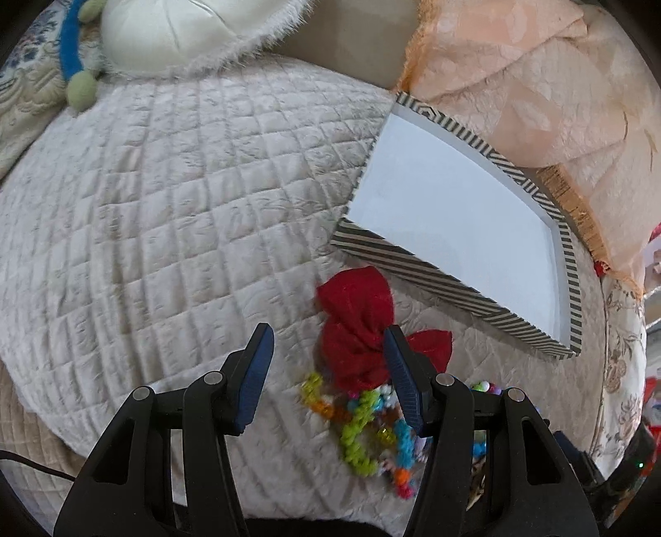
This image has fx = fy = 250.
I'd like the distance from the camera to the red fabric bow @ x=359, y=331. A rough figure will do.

Approximately 15 cm.

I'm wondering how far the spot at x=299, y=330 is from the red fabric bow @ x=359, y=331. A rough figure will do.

Approximately 4 cm.

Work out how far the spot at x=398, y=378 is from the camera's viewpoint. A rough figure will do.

Approximately 9 cm.

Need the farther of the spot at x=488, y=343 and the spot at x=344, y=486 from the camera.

The spot at x=488, y=343.

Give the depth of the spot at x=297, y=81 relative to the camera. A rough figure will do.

Approximately 27 cm.

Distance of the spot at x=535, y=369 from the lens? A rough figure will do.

Approximately 20 cm.

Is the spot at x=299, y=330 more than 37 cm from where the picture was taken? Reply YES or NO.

NO.

